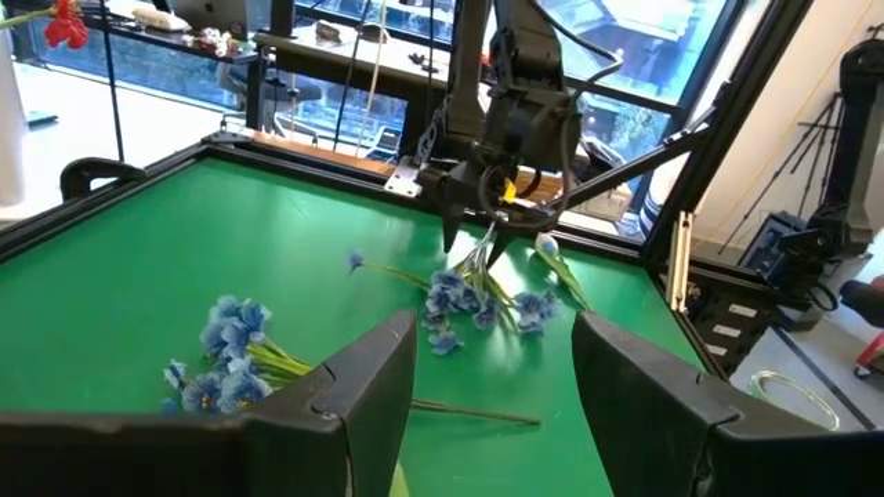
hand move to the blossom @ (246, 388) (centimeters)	left 13.9, down 12.4 and forward 14.2
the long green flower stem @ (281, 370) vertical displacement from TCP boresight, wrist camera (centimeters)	down 13.6
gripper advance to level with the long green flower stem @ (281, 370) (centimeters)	17.9
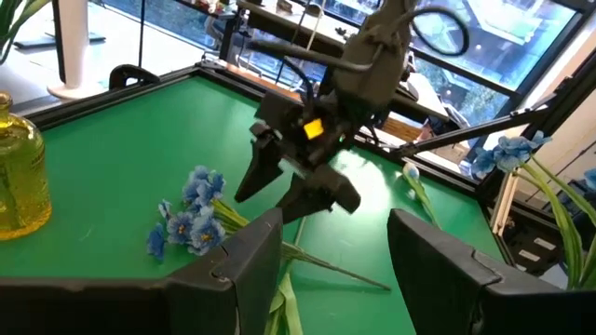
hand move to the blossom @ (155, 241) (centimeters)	left 16.0, down 11.9 and forward 16.8
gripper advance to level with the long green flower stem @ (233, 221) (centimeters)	19.9
